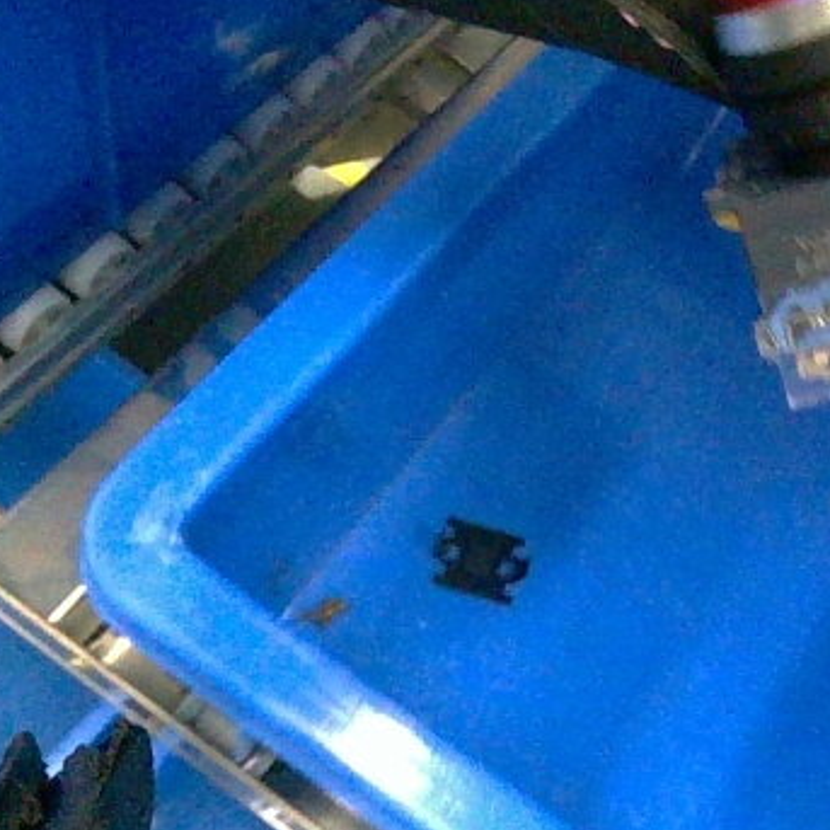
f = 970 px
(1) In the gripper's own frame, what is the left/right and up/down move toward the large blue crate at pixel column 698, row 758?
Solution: Move 7.0 cm right and 17.6 cm down.
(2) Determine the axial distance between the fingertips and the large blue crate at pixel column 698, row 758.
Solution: 19.6 cm ahead.
